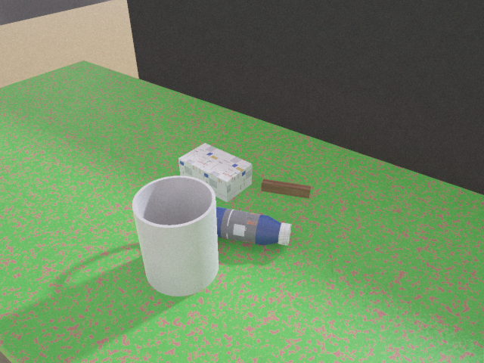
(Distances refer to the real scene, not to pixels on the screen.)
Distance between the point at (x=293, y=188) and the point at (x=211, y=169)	14 centimeters
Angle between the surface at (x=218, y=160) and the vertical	90 degrees
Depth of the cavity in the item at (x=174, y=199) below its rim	11 centimeters
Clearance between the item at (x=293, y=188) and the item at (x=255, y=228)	9 centimeters
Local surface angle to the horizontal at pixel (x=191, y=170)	90 degrees
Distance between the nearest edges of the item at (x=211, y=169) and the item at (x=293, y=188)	2 centimeters
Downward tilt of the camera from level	36 degrees
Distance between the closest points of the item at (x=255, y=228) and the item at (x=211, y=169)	5 centimeters
